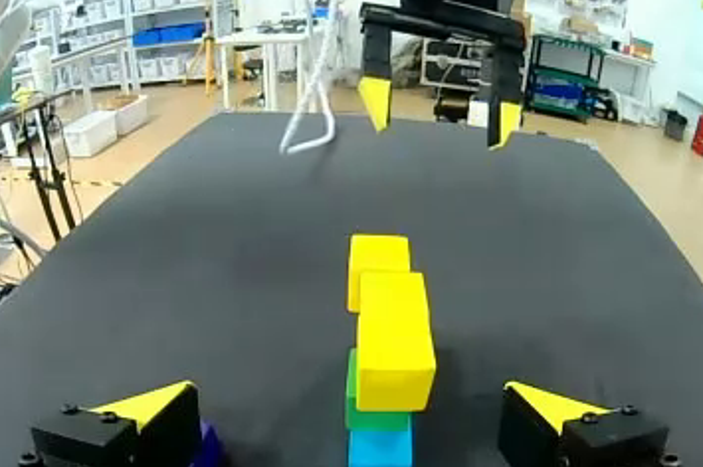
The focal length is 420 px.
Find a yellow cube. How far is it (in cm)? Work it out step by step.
Location: (395, 325)
Edge pixels: (357, 341), (430, 341)
Span in pixels = 430 − 357 = 73 px
Physical span ≈ 2.9 cm
Depth = focal length × physical span ÷ span in pixels = 420 × 2.9 ÷ 73 = 16.7 cm
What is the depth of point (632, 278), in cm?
34.3
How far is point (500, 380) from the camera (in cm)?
25.2
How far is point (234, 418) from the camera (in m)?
0.222
